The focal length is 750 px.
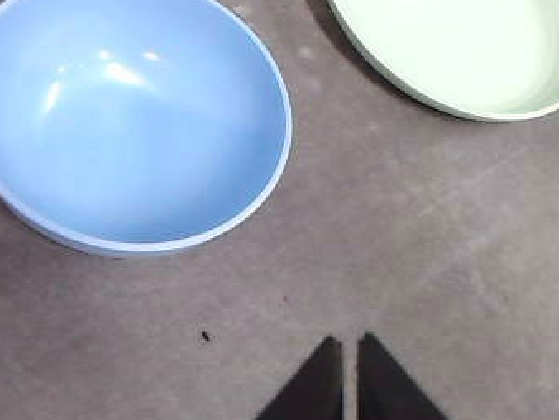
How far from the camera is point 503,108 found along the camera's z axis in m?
0.456

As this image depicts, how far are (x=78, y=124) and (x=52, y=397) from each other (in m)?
0.123

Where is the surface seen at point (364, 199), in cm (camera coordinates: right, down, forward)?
(4.6, -0.6, 40.4)

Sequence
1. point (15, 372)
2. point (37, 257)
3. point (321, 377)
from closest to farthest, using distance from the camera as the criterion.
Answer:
point (321, 377), point (15, 372), point (37, 257)

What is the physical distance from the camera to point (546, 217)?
43.9 centimetres

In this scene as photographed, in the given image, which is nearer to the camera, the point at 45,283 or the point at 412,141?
the point at 45,283

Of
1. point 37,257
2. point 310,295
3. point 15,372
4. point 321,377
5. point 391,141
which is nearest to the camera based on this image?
point 321,377

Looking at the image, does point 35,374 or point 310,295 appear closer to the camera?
point 35,374

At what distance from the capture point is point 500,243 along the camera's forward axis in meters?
0.420

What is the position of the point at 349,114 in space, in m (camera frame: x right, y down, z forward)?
(0.040, -0.054, 0.424)

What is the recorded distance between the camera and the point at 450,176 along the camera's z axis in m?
0.428

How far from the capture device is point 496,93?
0.463 m

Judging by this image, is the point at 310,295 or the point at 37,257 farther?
the point at 310,295

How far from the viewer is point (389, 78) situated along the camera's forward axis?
0.424 metres

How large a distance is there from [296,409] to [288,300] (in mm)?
273

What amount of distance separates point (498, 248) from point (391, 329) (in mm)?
88

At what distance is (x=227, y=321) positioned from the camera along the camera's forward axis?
1.167ft

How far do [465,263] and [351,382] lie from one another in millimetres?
98

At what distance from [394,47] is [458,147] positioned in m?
0.074

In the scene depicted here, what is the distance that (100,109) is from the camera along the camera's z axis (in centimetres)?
36.7

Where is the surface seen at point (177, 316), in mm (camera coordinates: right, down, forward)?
(-46, 48, 350)

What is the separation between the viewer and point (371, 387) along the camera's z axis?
10.1 centimetres

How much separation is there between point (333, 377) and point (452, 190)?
1.093ft
